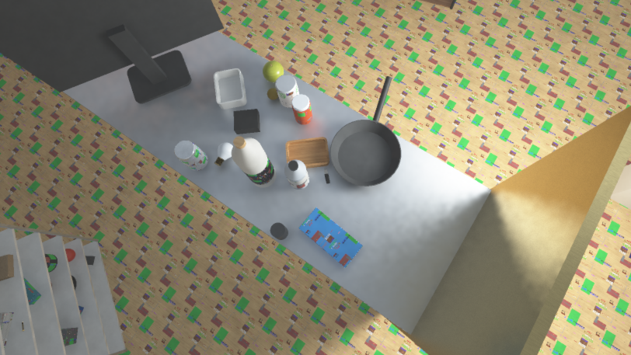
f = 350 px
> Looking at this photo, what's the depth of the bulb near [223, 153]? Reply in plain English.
That's 1.19 m.
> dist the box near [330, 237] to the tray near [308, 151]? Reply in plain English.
Best guess: 0.31 m.
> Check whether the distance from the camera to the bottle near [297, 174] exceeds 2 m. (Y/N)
N.
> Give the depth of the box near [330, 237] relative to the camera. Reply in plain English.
I'd say 1.09 m.
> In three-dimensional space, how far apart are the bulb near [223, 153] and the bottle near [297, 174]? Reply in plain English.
approx 0.30 m
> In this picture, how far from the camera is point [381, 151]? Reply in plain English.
The depth is 1.20 m.
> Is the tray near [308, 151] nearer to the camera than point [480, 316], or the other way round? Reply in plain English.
point [480, 316]
